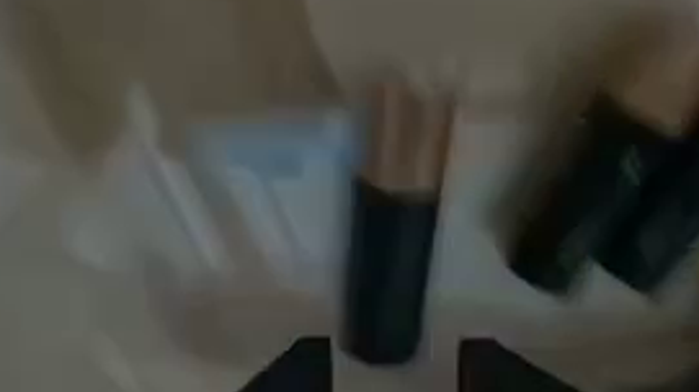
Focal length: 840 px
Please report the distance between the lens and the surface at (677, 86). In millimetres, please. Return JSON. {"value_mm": 137}
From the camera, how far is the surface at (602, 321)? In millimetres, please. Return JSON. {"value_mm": 159}
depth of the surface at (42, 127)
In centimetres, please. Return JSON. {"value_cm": 13.3}
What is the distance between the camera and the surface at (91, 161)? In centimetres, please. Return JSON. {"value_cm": 13.6}
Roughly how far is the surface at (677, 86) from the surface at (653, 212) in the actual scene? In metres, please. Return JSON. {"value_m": 0.021}
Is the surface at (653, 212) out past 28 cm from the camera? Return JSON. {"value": false}
